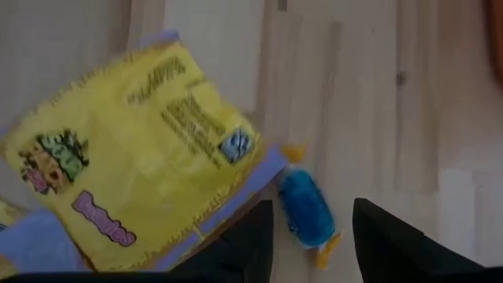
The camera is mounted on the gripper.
Query: Report the depth value at the yellow packet at (139, 156).
Result: 10.4 centimeters
Query: Please check if the yellow packet at (139, 156)'s width goes beyond 17 centimeters.
Result: no
